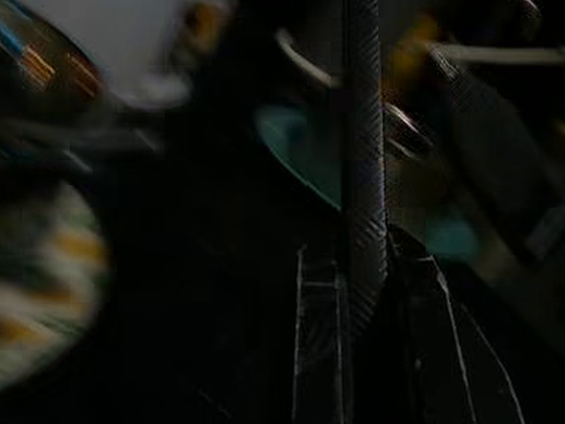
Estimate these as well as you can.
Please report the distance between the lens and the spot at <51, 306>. The depth is 8.6 inches.
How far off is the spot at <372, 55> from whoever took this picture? 3.9 inches or so.
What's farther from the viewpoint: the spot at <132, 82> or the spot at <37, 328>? The spot at <132, 82> lies farther out.
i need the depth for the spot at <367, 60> Estimated at 3.9 inches.
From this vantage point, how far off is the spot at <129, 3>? I'd estimate 14.7 inches.
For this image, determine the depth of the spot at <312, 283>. I'd estimate 3.2 inches.
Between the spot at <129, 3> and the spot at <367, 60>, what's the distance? About 12.3 inches.
